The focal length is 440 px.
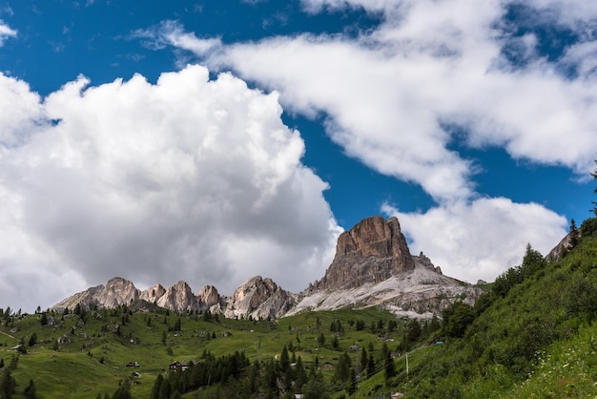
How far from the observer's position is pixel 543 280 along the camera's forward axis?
5519 cm

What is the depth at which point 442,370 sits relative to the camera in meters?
54.9

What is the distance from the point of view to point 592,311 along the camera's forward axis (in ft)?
103

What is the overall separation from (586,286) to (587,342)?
634 cm

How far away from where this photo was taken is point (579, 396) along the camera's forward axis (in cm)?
2106

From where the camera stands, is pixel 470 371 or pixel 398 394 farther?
pixel 398 394

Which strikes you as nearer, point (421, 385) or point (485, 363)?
point (485, 363)

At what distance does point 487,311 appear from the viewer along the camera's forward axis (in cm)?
7356

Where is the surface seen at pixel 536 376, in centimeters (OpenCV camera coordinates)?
(1592, 1184, 2917)

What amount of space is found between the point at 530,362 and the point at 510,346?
12.0 feet

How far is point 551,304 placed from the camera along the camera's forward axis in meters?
41.1

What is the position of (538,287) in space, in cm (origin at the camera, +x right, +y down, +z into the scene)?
(2939, 1081, 5341)

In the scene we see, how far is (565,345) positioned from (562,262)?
30.9 metres

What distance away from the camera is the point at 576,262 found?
4744cm

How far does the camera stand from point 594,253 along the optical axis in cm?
4581

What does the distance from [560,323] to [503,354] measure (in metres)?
5.42

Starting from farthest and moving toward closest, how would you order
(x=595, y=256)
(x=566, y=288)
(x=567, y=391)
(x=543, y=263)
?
(x=543, y=263), (x=595, y=256), (x=566, y=288), (x=567, y=391)

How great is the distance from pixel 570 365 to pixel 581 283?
9580mm

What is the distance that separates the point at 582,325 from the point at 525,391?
7.99 metres

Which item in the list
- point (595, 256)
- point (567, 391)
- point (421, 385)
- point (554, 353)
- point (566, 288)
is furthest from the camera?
point (421, 385)

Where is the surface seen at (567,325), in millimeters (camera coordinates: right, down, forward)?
(19971, 9296, 32312)

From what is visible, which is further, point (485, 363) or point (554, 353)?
point (485, 363)

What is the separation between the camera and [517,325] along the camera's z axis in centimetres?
4269
